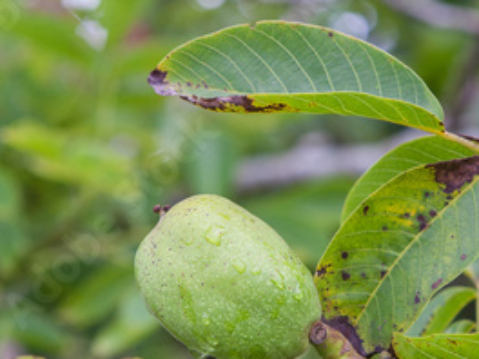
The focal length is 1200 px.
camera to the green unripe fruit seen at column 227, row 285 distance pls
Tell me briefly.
Maybe 29.0 centimeters.
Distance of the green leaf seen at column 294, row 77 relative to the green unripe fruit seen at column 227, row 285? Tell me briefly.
Looks like 5.4 centimeters.
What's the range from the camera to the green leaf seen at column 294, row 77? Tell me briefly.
Depth: 29.5 centimeters.
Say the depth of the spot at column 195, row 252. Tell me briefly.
Approximately 29.1 centimeters.
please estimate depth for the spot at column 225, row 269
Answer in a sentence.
Its depth is about 29.0 centimeters.
